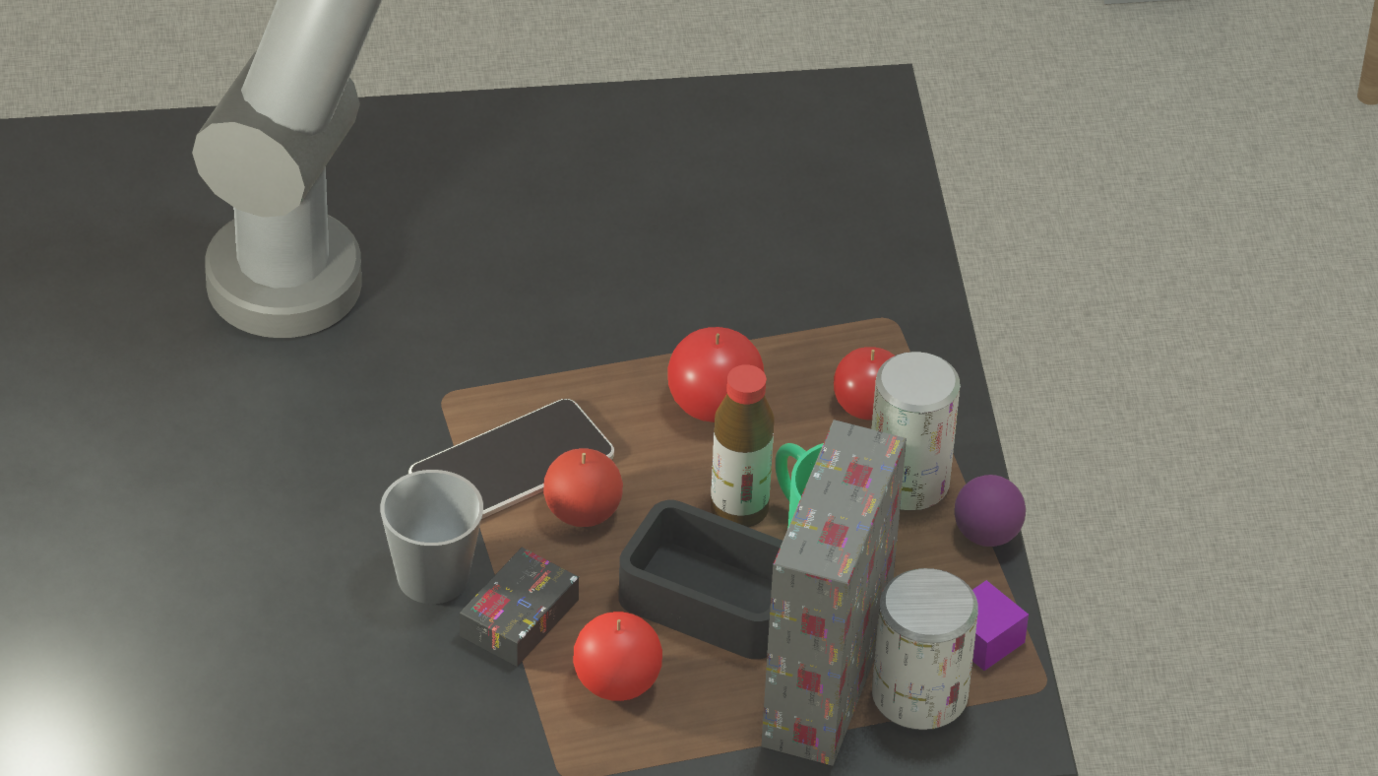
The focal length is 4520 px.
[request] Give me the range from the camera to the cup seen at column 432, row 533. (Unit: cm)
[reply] 355 cm
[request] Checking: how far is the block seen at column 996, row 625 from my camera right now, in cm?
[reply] 349 cm
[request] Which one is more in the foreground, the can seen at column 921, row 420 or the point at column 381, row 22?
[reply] the can seen at column 921, row 420
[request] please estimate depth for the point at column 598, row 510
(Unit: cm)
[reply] 356 cm
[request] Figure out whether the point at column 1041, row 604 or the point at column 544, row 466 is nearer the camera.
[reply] the point at column 544, row 466
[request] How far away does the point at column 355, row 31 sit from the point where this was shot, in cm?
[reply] 350 cm
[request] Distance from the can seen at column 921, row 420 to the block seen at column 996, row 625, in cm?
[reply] 17 cm
